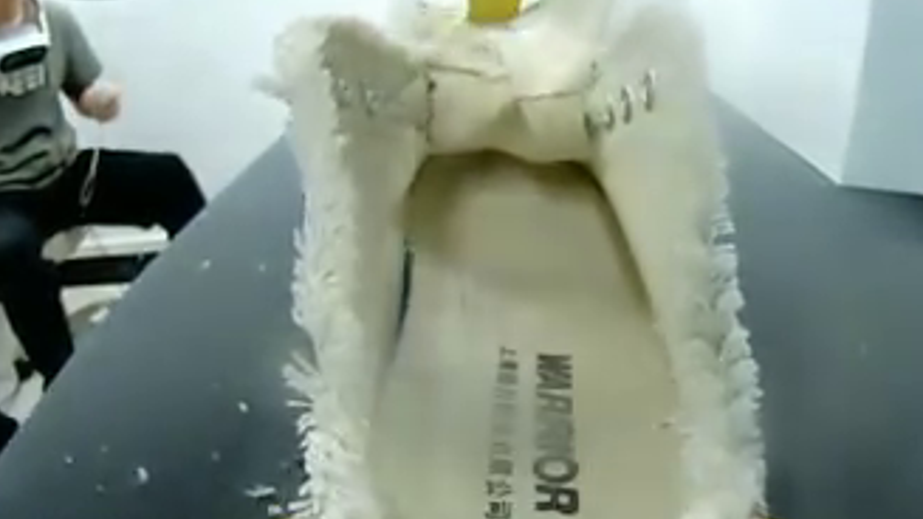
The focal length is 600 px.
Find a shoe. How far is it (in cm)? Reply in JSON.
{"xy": [532, 382], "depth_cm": 13.8}
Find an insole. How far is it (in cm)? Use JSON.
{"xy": [523, 452], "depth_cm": 11.9}
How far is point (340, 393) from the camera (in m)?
0.088
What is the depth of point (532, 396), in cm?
13.4
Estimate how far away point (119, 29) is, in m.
1.183
